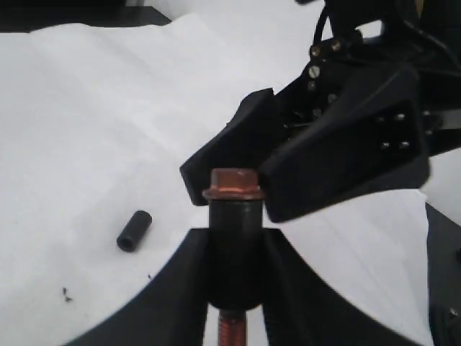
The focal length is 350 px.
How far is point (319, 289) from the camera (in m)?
0.079
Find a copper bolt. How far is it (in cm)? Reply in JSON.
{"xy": [232, 184], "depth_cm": 10.9}
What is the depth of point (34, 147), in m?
0.327
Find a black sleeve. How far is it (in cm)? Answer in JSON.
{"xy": [232, 246], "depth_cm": 10.6}
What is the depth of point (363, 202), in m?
0.527
